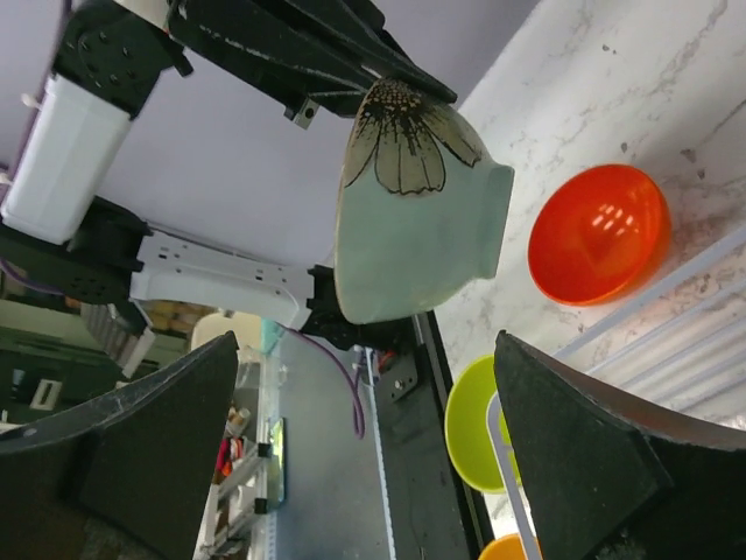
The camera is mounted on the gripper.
the on-screen vertical direction for getting the dish rack at pixel (659, 372) to the pale grey-green flower-painted bowl at pixel (423, 201) is up
Relative to the orange bowl at pixel (599, 242), the pale grey-green flower-painted bowl at pixel (423, 201) is on the left in the image.
the orange bowl at pixel (599, 242) is the destination; in depth from the camera, the pale grey-green flower-painted bowl at pixel (423, 201) goes farther
Since the dish rack at pixel (659, 372) won't move, the pale grey-green flower-painted bowl at pixel (423, 201) must go to the right in the image to meet it.
